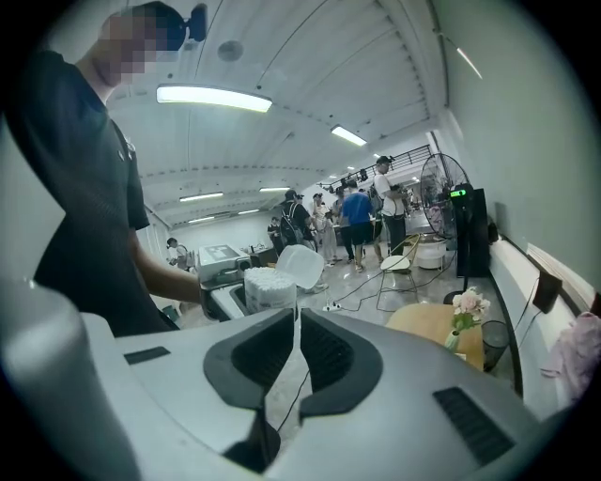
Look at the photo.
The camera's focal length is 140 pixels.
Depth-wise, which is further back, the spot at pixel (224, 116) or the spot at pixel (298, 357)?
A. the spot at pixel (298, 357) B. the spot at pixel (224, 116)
B. the spot at pixel (224, 116)

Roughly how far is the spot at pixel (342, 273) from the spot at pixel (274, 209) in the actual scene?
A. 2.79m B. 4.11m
B. 4.11m

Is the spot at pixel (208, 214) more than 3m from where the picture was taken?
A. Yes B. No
A. Yes

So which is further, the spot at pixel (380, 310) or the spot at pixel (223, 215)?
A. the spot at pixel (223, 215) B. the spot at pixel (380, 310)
A. the spot at pixel (223, 215)

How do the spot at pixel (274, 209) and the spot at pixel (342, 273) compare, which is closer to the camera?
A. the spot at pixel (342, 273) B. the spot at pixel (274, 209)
A. the spot at pixel (342, 273)

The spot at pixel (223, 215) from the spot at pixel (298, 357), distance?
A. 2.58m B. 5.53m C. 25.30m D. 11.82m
B. 5.53m

